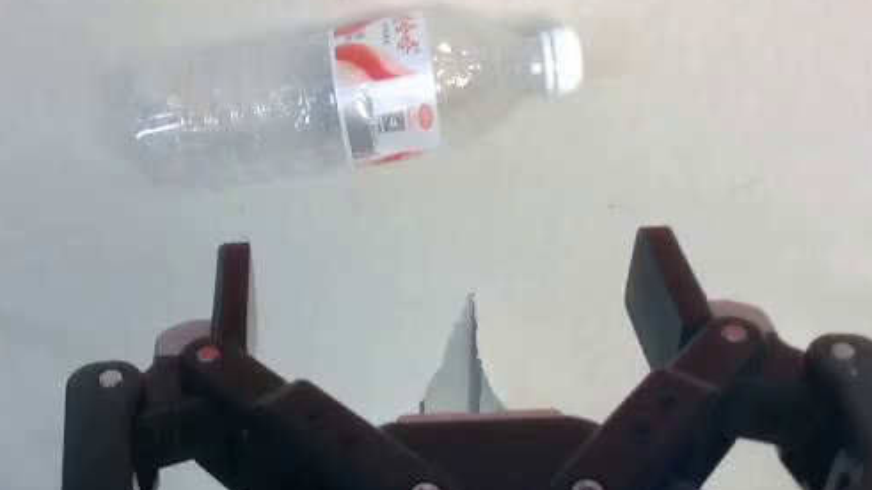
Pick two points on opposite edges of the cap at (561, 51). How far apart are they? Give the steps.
Actual size ≈ 3.3 cm
Opposite edges: (559, 27), (566, 92)
Size in pixels = √((566 - 559)² + (92 - 27)²) = 65 px
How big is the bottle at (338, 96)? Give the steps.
Actual size ≈ 24.7 cm
Opposite edges: (128, 135), (579, 53)
Size in pixels = √((579 - 128)² + (135 - 53)²) = 458 px
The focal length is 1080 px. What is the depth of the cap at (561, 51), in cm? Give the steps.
Depth = focal length × actual size / size in pixels = 1080 × 3.3 / 65 = 54.8 cm
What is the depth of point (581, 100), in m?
0.59
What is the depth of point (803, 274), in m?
0.68
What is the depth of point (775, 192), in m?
0.63
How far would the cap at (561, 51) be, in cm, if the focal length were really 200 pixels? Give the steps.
Depth = focal length × actual size / size in pixels = 200 × 3.3 / 65 = 10.2 cm
